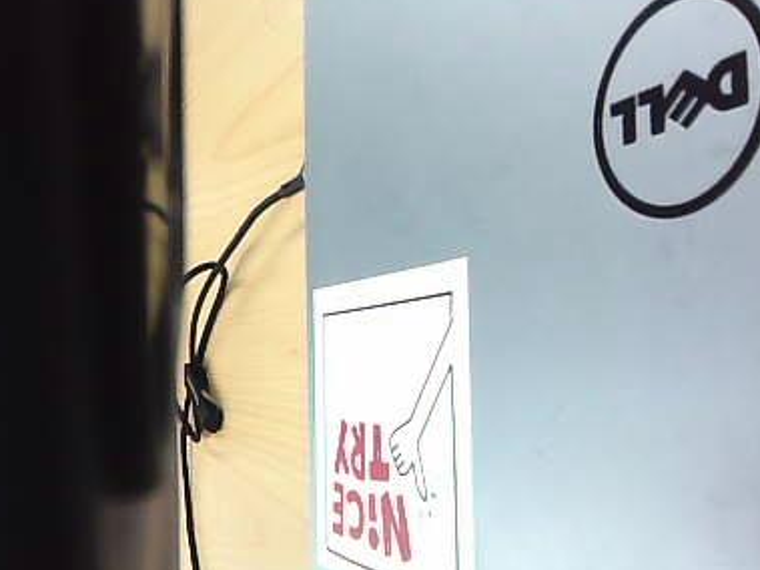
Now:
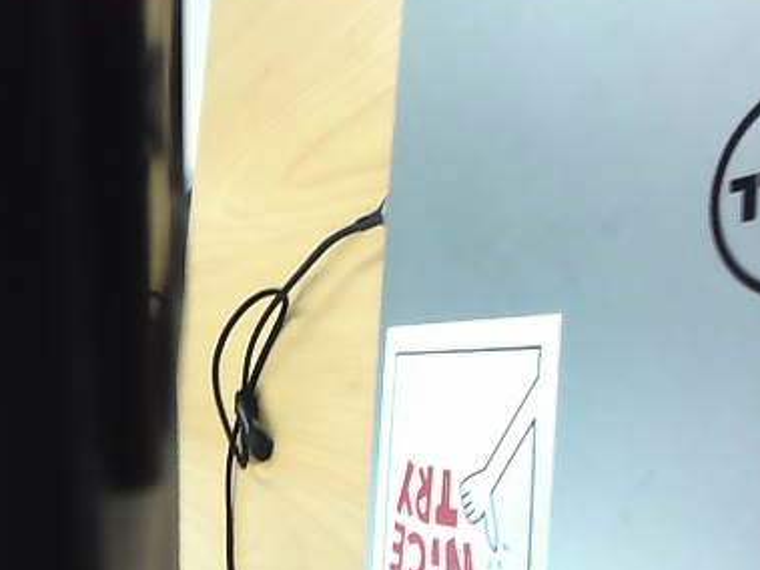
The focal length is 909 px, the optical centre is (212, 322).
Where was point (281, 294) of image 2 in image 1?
[218, 266]
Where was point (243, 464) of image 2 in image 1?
[196, 438]
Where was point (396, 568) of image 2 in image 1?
[337, 528]
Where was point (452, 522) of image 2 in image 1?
[384, 477]
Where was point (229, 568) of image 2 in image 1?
[190, 542]
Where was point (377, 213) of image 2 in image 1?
[299, 179]
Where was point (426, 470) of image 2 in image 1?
[358, 428]
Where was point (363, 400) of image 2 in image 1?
[303, 366]
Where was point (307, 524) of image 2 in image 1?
[261, 495]
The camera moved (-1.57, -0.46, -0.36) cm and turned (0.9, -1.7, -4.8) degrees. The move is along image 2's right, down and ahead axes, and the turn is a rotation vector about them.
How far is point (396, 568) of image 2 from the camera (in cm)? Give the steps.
In image 1: (337, 528)
Lens distortion: small
With the camera's turn undone = (337, 528) rotated by (-0.9, 1.7, 4.8) degrees = (347, 555)
Disparity in x = 347 - 396 = -49 px
Pixels from centre = 347 - 212 = 135 px
Depth = (focal length * move right - pixels from centre * move ahead) / disparity = (909 * (-1.57) - 135 * (-0.36)) / (-49) = (-1427.13 - (-48.6)) / (-49) = -1378.53 / (-49) = 28.1 cm
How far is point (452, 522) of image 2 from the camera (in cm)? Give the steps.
In image 1: (384, 477)
Lens distortion: small
With the camera's turn undone = (384, 477) rotated by (-0.9, 1.7, 4.8) degrees = (398, 508)
Disparity in x = 398 - 452 = -54 px
Pixels from centre = 398 - 212 = 186 px
Depth = (focal length * move right - pixels from centre * move ahead) / disparity = (909 * (-1.57) - 186 * (-0.36)) / (-54) = (-1427.13 - (-66.96)) / (-54) = -1360.17 / (-54) = 25.2 cm
